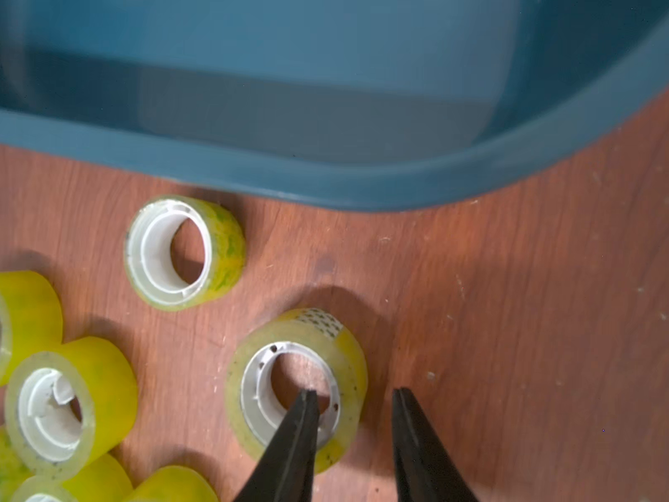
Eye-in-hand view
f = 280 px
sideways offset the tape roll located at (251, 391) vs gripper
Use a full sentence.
Compared with the fingertips, the tape roll located at (251, 391) sits off to the side by 1.5 inches left.
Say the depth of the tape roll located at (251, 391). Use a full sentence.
From the viewpoint of this photo, the tape roll located at (251, 391) is 3.8 inches away.
